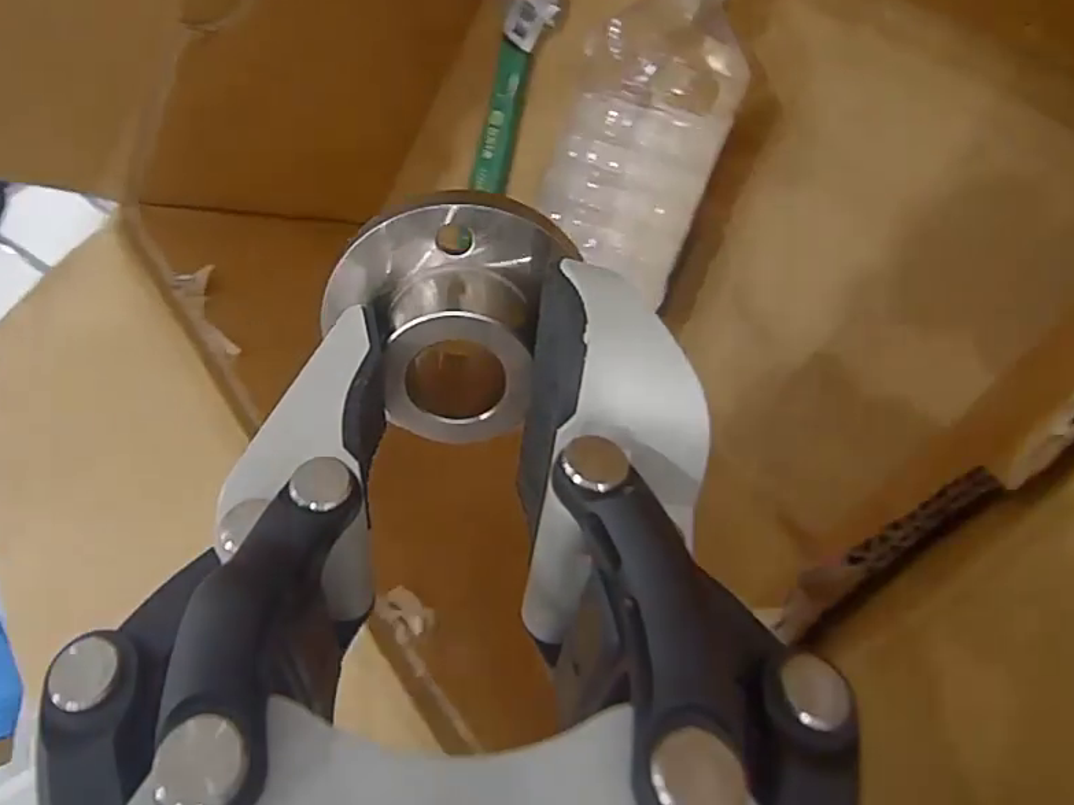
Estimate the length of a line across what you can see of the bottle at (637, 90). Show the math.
Real span ≈ 6.4 cm
Endpoints: (583, 69), (730, 127)
Span in pixels = √((730 − 583)² + (127 − 69)²) = 158 px
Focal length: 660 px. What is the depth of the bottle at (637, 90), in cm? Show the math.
Depth = focal length × real span ÷ span in pixels = 660 × 6.4 ÷ 158 = 26.7 cm
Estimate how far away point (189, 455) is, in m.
0.236
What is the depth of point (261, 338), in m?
0.276
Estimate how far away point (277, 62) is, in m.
0.302
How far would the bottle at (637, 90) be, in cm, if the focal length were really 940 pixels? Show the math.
Depth = focal length × real span ÷ span in pixels = 940 × 6.4 ÷ 158 = 38.1 cm
